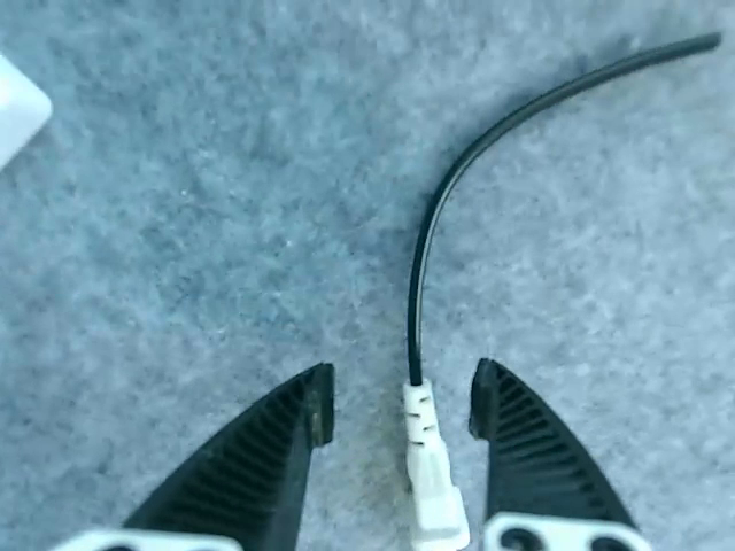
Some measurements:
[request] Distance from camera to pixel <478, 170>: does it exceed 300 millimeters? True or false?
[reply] false
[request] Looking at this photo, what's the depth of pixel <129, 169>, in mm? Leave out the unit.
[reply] 114
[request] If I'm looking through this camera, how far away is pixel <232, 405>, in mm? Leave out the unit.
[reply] 128
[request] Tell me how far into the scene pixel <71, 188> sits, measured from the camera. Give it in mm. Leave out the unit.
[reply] 113
